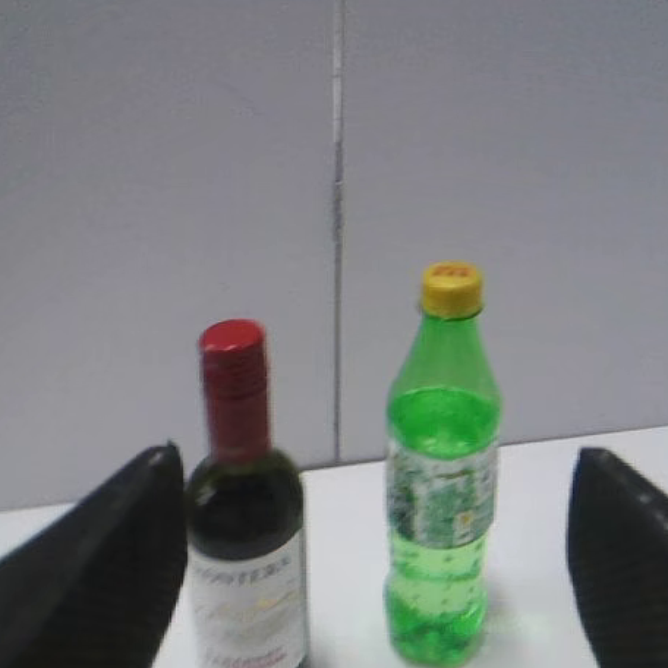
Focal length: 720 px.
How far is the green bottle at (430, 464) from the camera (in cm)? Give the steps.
Physical size ≈ 5.7 cm
Edge pixels: (387, 464), (497, 466)
Size in pixels = √((497 − 387)² + (466 − 464)²) = 110 px
Distance = focal length × physical size ÷ size in pixels = 720 × 5.7 ÷ 110 = 37.3 cm
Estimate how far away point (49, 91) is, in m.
0.428
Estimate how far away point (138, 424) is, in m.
0.548
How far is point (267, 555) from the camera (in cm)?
32.4
